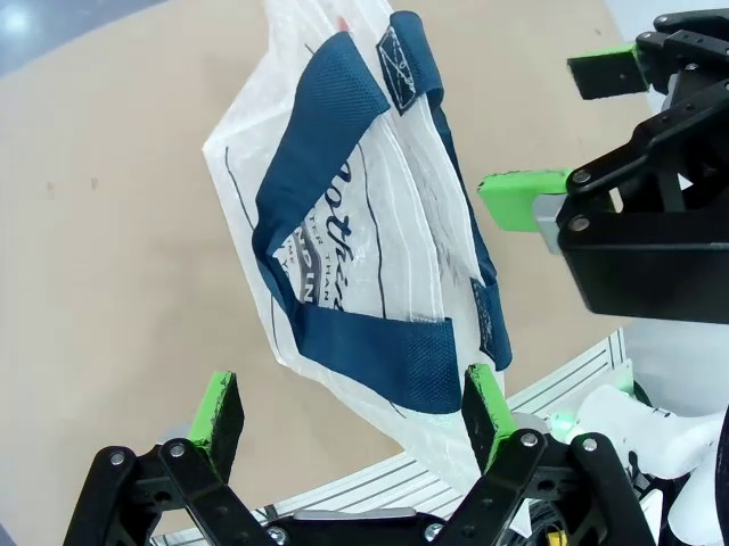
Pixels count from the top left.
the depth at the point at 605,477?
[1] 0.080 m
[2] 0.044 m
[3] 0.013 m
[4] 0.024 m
1
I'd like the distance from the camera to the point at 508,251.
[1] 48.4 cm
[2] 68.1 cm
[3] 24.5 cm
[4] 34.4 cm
1
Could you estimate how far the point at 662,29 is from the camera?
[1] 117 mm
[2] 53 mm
1
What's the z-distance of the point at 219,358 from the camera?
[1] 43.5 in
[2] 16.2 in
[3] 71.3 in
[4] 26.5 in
2
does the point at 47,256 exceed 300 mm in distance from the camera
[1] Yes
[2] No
1
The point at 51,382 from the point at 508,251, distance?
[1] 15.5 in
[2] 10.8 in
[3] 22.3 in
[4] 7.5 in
3
